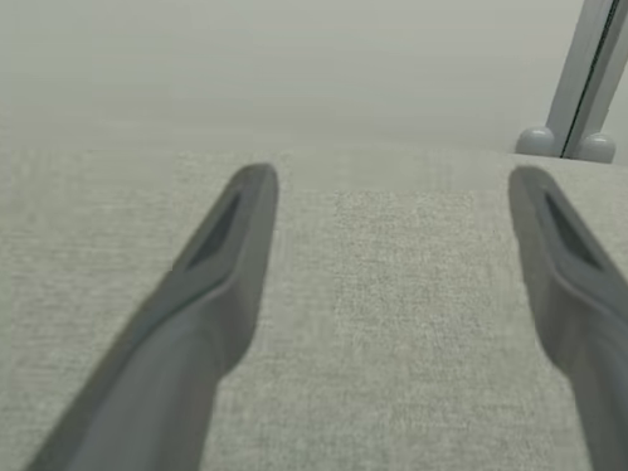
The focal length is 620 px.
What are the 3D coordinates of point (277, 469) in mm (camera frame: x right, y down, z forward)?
(-9, 65, 190)

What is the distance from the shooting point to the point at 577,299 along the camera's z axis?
76 mm

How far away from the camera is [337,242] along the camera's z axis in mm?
273

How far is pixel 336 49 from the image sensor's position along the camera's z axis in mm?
617

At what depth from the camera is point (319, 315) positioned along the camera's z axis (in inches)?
9.36

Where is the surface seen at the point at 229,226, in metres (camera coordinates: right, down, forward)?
(-0.012, -0.002, 0.094)

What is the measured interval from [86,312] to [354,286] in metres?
0.10

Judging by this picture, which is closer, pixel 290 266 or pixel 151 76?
pixel 290 266

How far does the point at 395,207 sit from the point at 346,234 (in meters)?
0.04

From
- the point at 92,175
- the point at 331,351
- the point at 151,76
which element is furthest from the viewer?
the point at 151,76

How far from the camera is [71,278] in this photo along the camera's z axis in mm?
251

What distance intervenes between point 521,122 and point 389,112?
14.6cm

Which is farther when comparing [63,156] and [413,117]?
[413,117]

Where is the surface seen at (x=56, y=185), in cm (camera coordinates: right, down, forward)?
(-11.6, -2.4, 30.4)

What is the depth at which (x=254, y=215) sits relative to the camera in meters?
0.10

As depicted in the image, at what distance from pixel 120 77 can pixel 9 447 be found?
0.53 meters

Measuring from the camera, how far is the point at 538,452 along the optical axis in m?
0.19

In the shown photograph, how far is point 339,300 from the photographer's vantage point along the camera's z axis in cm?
24.3

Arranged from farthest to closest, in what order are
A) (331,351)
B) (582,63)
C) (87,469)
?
(582,63) > (331,351) > (87,469)

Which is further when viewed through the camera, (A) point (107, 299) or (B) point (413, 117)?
(B) point (413, 117)

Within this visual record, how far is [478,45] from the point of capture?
1.955 feet

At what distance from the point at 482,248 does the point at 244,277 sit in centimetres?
20.4
